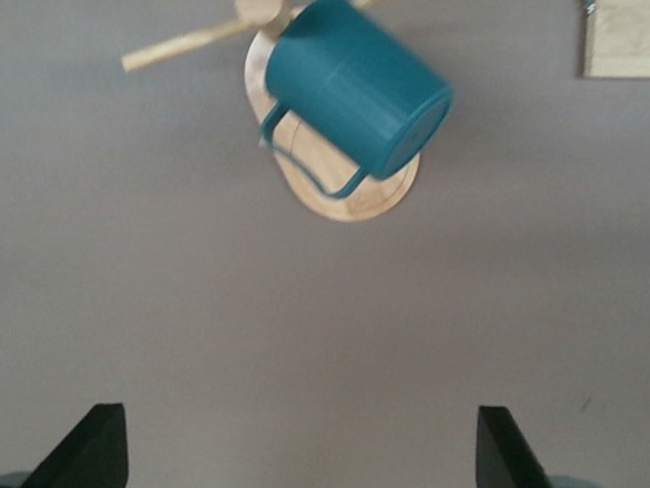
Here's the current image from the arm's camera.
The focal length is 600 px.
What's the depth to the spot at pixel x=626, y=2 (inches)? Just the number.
21.7
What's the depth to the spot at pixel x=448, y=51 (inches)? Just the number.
22.8
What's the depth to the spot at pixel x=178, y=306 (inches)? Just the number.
25.3
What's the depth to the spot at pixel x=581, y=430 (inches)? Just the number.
26.5
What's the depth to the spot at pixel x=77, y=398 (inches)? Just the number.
26.3
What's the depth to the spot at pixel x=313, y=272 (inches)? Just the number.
24.9
